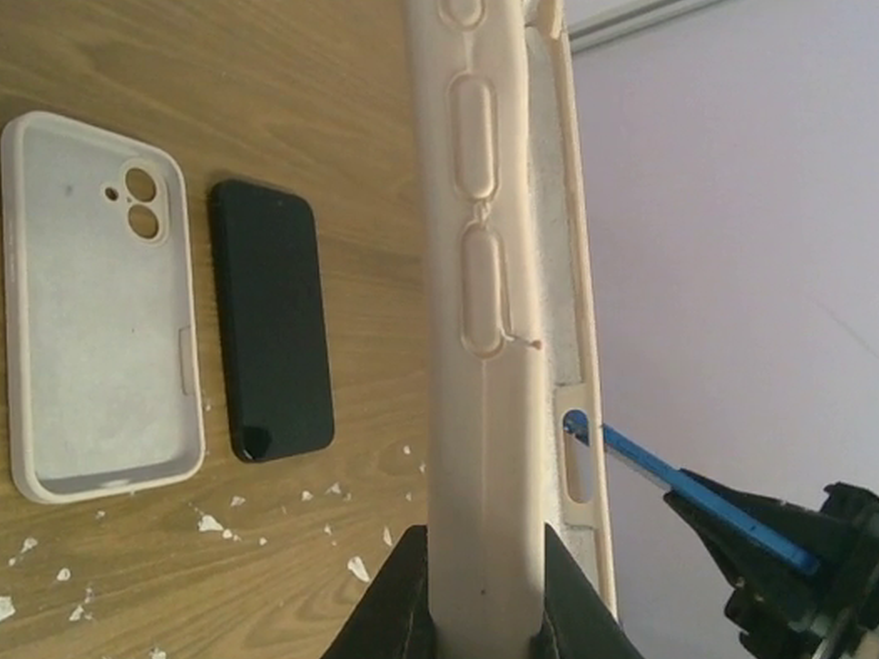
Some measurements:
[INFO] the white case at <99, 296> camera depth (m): 0.27
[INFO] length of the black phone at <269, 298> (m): 0.14
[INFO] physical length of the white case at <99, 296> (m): 0.15
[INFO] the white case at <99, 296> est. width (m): 0.08
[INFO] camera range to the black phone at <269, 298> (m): 0.35
